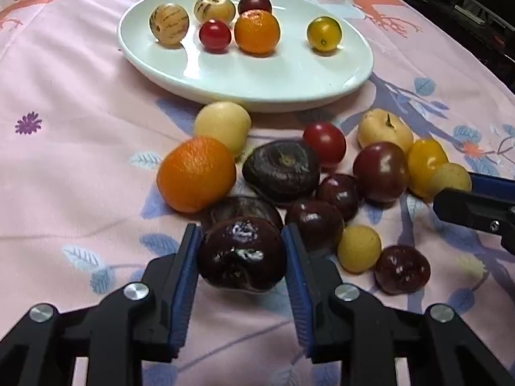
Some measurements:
Question: Which is it in the photo: is the orange at [198, 173] to the left or to the right of the white oval plate at [296, 79]?
Answer: left

Question: With the camera as the reference point, is the round dark purple fruit at [241, 253] closer or farther than the white oval plate at [296, 79]?
Answer: closer

Question: To place the round dark purple fruit at [241, 253] at the orange at [198, 173], would a person move it down or up in the picture?
Answer: up

